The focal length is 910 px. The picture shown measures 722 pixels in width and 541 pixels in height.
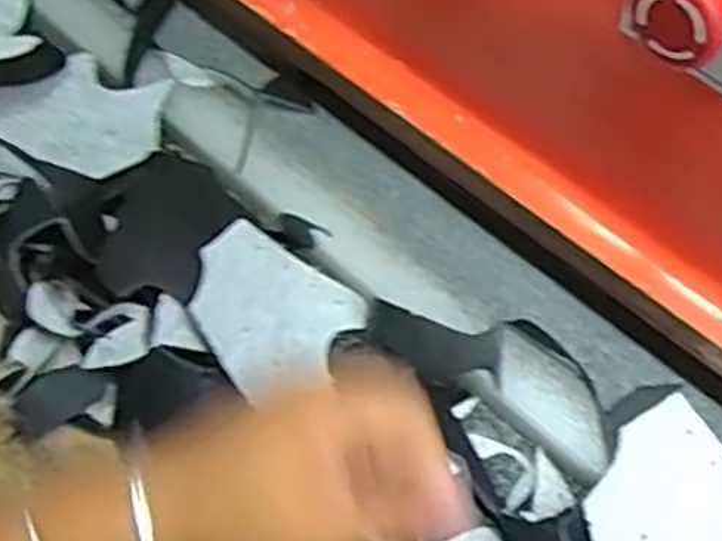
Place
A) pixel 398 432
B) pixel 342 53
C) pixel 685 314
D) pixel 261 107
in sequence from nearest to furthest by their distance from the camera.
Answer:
pixel 398 432 < pixel 685 314 < pixel 342 53 < pixel 261 107

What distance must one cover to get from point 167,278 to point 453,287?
0.204 metres

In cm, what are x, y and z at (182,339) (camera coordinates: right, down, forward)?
(-10.1, 4.0, 53.7)

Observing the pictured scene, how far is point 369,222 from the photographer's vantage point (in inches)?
21.72

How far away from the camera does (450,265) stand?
53.4 centimetres

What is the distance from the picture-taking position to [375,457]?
0.339m

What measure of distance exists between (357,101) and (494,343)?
0.167 metres

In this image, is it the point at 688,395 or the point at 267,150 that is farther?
the point at 267,150

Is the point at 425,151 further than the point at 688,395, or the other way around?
the point at 425,151

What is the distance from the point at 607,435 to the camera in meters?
0.478

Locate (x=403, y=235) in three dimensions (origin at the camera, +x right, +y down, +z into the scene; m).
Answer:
(0.027, -0.021, 0.548)

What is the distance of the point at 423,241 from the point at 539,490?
0.525 ft

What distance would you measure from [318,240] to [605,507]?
0.739ft

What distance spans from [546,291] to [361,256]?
0.111m

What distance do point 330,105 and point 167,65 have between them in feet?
0.361

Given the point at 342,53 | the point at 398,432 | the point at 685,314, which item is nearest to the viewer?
the point at 398,432

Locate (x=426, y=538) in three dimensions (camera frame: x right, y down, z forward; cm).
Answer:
(3.6, 14.5, 48.4)

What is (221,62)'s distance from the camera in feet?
2.055

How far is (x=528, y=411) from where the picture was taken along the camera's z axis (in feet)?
1.613

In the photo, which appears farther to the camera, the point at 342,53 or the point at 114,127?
the point at 114,127

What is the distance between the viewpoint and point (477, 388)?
502 millimetres

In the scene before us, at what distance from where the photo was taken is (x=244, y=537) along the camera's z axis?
1.111 feet

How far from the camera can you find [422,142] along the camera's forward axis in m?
0.537
